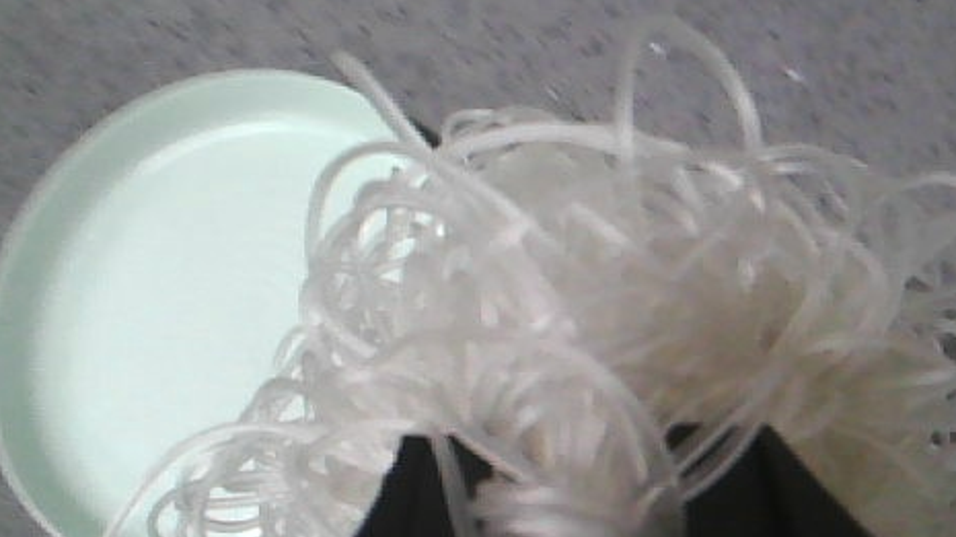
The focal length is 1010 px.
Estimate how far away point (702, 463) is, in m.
0.104
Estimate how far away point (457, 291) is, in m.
0.127
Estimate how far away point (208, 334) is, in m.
0.372
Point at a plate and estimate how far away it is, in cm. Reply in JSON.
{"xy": [140, 307], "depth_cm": 37.9}
